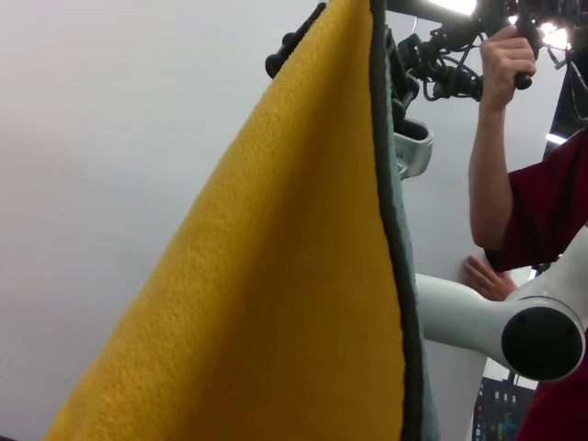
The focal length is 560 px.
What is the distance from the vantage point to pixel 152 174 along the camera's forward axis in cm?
73.4

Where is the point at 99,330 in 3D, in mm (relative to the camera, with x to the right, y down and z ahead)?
(-238, 136, 714)

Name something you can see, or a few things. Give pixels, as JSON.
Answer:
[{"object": "towel", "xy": [277, 277]}]

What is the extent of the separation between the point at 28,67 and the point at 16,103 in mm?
47

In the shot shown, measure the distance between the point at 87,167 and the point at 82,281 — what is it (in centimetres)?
14.5

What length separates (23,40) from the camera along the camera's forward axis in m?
0.699

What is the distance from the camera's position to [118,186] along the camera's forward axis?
0.723 m

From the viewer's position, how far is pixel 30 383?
695 mm

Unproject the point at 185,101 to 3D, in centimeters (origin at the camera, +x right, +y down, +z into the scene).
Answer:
(-13.6, -16.1, 74.5)

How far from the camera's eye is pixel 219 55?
2.482 feet

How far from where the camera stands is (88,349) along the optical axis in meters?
0.711

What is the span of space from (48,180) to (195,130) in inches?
7.62

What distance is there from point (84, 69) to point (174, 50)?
0.379 ft

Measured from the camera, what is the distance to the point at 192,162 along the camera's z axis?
2.447 feet

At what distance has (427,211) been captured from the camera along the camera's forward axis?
909 mm
